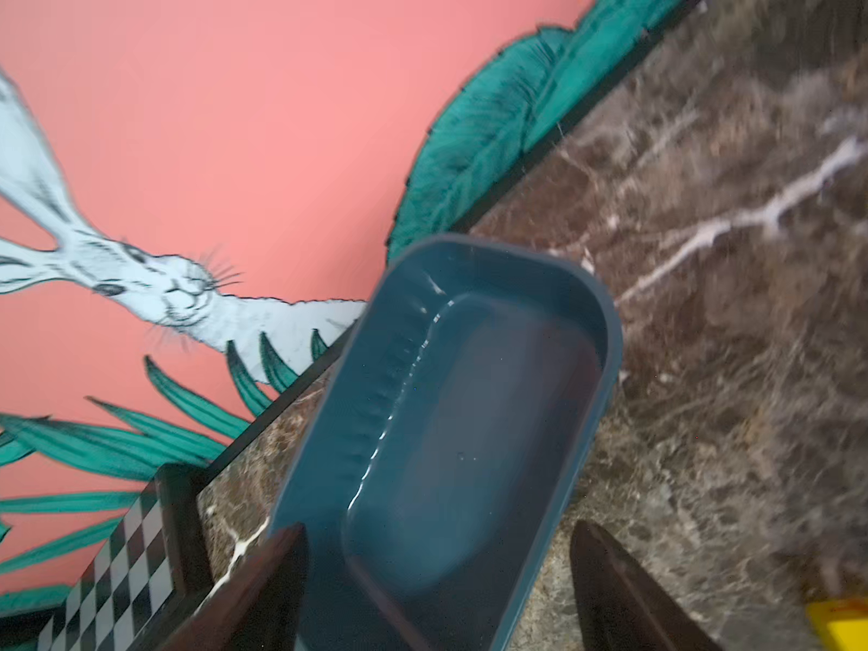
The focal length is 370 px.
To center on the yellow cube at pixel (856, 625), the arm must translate right.
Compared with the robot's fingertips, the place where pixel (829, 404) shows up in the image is higher.
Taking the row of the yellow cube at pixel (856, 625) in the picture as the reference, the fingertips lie above it.
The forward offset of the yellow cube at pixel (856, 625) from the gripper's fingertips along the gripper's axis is 0.014m.
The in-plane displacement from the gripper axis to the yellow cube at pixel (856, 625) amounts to 0.154m right and 0.060m down.
